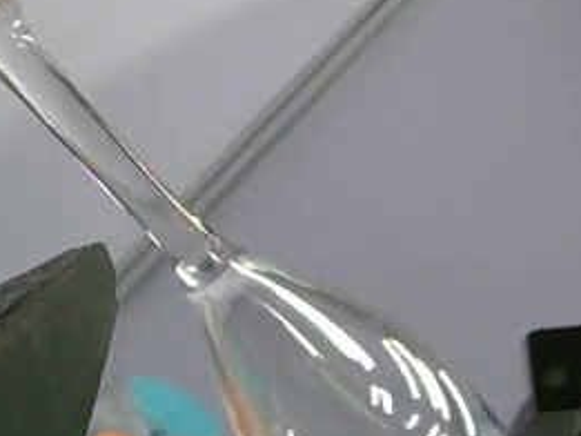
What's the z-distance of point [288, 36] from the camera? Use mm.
About 1049 mm.
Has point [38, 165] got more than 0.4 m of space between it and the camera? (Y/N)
Y
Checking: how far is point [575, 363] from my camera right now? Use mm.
Approximately 381 mm.
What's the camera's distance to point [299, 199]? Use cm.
Close to 107.9 cm.
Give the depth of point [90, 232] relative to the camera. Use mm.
Approximately 1054 mm.
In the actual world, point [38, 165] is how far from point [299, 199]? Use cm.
About 28.4 cm, straight-line.
